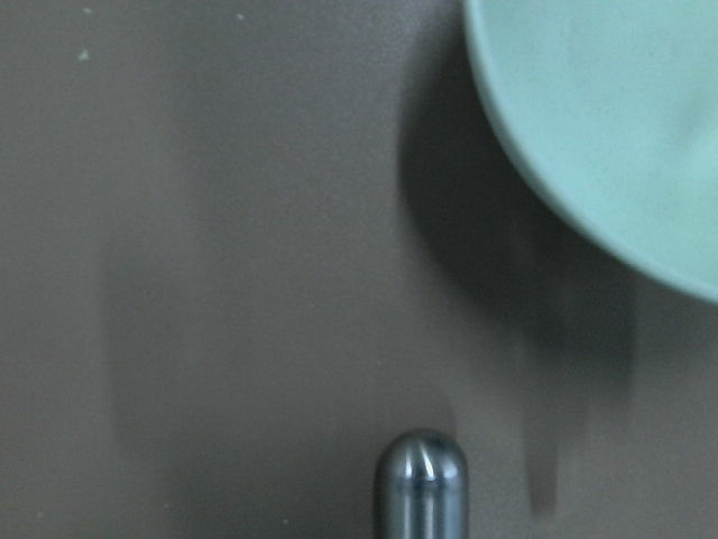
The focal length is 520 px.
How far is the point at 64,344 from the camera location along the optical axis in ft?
0.521

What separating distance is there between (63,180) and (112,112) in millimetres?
25

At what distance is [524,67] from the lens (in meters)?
0.142

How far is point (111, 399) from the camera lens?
160mm

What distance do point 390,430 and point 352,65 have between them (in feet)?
0.361

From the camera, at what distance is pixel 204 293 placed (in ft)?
0.516

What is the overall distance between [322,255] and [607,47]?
0.330 feet

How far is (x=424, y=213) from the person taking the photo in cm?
15.5

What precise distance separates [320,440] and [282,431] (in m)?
0.012

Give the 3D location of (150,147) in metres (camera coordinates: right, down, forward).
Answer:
(-0.062, -0.036, 0.154)

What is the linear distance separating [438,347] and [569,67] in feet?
0.291

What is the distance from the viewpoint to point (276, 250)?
15.6 centimetres

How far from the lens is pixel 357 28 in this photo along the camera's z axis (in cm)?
15.1

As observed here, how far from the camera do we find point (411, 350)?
0.519ft

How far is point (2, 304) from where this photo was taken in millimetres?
158

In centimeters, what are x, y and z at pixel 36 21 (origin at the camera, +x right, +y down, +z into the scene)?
(-9.5, -7.2, 15.1)

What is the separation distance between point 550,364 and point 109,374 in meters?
0.135

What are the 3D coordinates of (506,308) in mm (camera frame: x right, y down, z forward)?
(44, 12, 157)
